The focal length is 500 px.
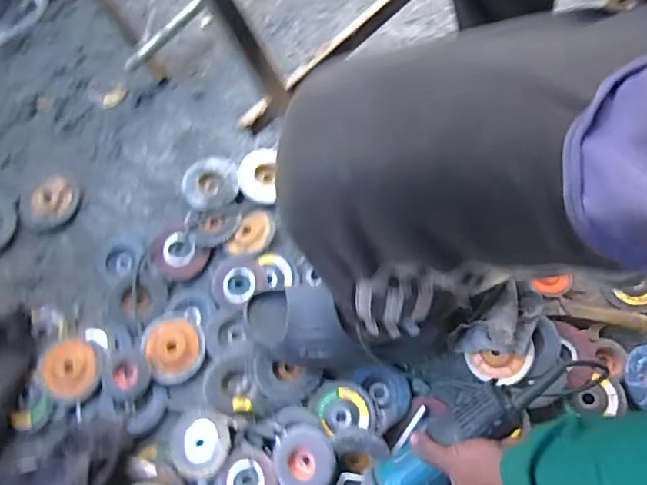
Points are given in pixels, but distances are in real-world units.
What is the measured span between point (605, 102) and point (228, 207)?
26.04 inches

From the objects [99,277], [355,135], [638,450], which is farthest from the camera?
[99,277]

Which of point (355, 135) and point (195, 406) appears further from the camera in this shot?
point (195, 406)

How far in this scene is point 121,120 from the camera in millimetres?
900

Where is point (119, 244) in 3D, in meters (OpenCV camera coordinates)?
(-0.333, 0.002, 0.828)

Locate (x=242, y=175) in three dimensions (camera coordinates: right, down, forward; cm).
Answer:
(-13.5, -11.2, 84.2)

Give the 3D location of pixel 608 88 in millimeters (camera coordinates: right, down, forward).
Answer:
(136, -74, 239)

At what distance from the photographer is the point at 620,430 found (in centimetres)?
42.6

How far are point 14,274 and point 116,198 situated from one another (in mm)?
201

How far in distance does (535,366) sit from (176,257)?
56.7 cm

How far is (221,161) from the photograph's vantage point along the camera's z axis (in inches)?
34.20

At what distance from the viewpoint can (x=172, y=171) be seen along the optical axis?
87.2 centimetres

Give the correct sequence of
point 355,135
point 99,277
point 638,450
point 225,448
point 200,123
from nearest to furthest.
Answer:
point 355,135
point 638,450
point 225,448
point 99,277
point 200,123

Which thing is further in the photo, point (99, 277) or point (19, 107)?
point (19, 107)

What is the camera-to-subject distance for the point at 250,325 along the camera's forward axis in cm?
74.4

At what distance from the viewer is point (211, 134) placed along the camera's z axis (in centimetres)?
89.3

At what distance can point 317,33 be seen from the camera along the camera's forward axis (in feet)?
3.14

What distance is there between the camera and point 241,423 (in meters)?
0.73

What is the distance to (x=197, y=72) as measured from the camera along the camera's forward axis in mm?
929

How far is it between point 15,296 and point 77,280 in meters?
0.10

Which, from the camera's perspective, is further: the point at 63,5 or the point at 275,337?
the point at 63,5

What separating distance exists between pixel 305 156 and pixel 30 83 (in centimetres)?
89.0

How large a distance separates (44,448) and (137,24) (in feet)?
2.46
